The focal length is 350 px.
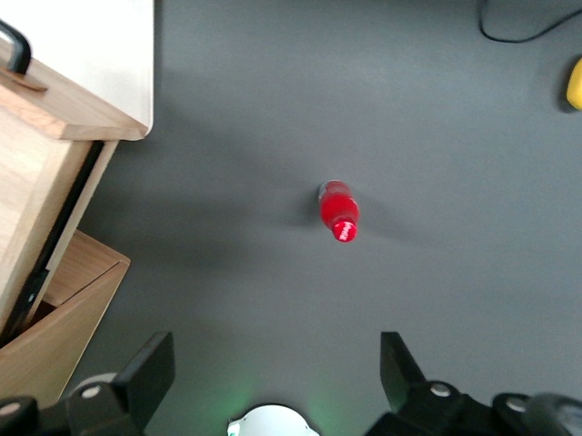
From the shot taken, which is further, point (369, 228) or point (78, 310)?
point (369, 228)

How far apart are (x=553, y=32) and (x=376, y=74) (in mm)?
261

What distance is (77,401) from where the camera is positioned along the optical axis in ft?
0.337

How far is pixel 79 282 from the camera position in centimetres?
51.6

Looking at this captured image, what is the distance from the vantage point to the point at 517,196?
57.8 centimetres

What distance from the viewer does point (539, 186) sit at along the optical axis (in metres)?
0.573

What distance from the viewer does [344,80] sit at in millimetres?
535

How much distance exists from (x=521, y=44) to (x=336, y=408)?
2.360 ft

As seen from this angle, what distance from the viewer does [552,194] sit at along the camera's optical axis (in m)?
0.576

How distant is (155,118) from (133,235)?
20.9 centimetres

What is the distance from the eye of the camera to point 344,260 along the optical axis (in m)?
0.618

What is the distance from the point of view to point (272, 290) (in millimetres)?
638

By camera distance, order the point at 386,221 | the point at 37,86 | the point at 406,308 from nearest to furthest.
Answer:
the point at 37,86 < the point at 386,221 < the point at 406,308

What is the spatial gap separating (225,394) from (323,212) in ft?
1.541

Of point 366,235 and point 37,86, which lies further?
point 366,235

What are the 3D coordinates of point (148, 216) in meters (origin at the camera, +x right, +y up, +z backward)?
(-0.254, 0.003, -0.605)

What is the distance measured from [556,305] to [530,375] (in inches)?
6.10

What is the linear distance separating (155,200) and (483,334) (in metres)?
0.644

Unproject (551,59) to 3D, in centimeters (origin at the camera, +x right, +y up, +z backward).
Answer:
(38.3, 23.8, -51.9)

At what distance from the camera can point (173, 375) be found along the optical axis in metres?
0.145

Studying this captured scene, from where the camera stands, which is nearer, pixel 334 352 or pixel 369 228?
pixel 369 228

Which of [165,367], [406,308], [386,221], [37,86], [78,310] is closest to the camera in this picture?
[165,367]

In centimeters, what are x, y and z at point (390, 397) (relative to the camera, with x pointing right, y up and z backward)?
(3.2, -6.1, -11.8)
